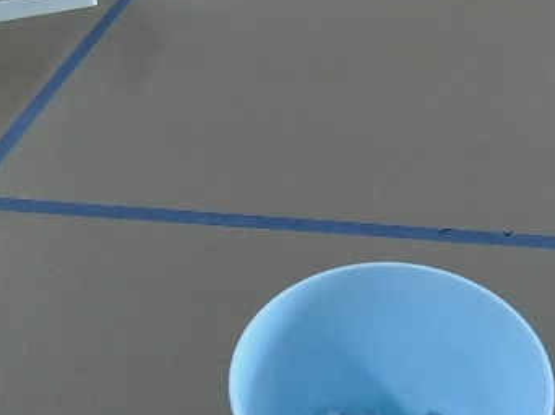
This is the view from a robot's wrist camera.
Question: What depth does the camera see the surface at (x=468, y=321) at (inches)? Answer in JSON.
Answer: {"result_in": 7.9}

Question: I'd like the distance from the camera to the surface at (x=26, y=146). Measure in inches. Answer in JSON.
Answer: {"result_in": 16.8}

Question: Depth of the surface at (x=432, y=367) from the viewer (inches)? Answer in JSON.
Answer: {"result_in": 8.4}

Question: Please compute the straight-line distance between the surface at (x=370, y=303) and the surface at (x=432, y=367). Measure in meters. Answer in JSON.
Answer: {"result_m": 0.028}

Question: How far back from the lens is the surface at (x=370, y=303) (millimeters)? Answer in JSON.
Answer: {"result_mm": 210}

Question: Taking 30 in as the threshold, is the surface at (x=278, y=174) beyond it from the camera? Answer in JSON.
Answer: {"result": false}

